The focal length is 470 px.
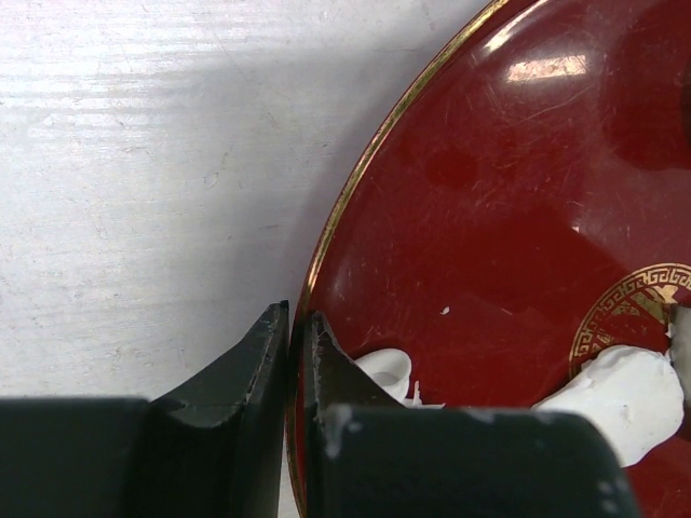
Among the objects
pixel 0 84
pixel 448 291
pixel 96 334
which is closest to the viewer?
pixel 0 84

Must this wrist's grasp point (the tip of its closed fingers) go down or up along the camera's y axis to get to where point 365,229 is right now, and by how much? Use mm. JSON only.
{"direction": "up", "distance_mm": 28}

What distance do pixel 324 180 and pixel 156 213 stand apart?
0.173 feet

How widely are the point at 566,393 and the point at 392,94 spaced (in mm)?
134

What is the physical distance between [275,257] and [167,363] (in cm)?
5.1

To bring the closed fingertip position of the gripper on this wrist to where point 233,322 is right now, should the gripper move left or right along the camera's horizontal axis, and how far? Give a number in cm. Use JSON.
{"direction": "left", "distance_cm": 2.2}

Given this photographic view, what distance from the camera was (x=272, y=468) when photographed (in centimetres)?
9.5

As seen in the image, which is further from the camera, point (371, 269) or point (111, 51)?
point (371, 269)

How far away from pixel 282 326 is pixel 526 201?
0.10 metres

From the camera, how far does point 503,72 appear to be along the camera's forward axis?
0.15m

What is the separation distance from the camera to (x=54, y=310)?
5.44 inches

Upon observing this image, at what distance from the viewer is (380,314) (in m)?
0.16

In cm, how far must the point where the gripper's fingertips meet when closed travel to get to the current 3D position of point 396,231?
4.3

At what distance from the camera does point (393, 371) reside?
164mm

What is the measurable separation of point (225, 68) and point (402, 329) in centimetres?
10.2

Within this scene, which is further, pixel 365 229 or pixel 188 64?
pixel 365 229

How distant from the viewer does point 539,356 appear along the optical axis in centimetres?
18.4

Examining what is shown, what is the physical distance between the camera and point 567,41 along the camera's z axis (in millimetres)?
151

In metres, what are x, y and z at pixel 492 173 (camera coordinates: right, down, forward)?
(0.048, -0.028, 0.158)

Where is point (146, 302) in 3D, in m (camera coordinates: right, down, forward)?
(-0.064, 0.014, 0.145)

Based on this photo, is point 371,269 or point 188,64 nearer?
point 188,64

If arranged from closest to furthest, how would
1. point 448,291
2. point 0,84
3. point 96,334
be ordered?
point 0,84
point 96,334
point 448,291

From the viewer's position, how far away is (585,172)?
16.7cm

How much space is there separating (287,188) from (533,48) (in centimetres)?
8.8

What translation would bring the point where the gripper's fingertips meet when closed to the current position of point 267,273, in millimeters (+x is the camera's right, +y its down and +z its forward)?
(-10, -14, 4)

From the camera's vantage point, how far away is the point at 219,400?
75 millimetres

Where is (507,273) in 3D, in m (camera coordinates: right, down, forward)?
(0.057, 0.005, 0.170)
